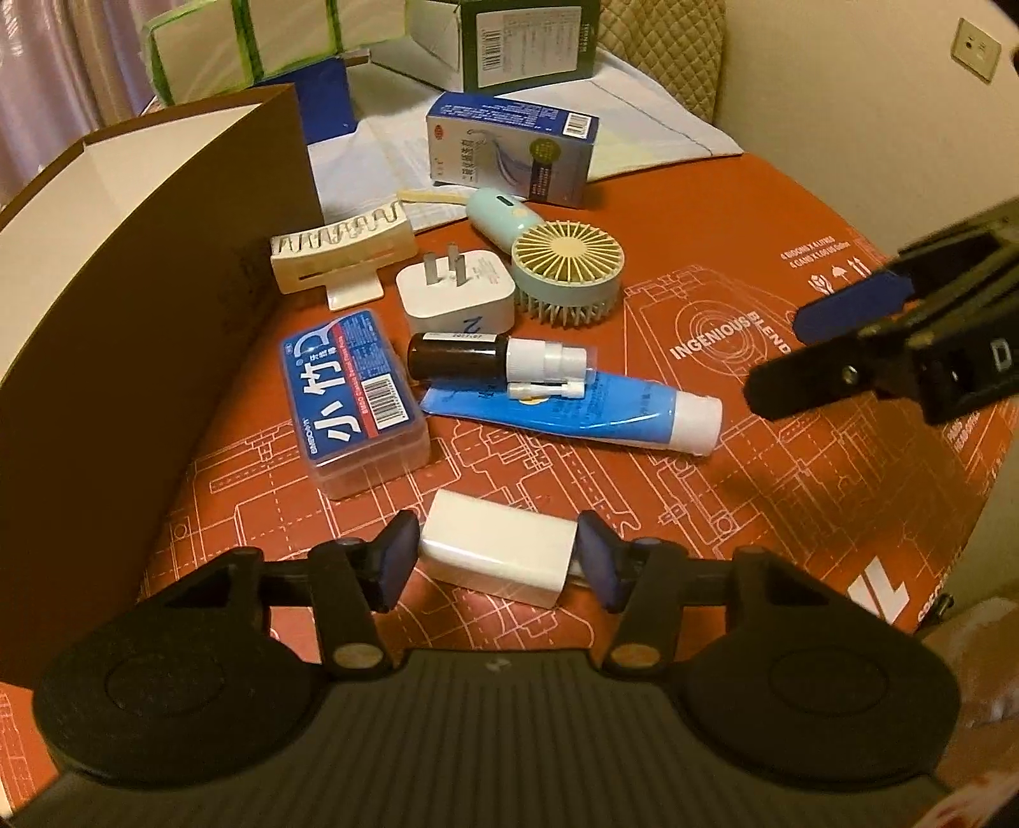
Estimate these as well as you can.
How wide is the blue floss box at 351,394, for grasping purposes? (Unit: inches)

2.1 inches

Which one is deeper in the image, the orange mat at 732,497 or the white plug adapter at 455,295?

the white plug adapter

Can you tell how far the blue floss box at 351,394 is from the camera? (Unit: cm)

19.7 centimeters

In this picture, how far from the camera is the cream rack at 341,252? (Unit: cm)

24.8 centimeters

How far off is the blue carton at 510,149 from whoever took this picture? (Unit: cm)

29.5 centimeters

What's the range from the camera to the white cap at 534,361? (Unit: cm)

21.5 centimeters

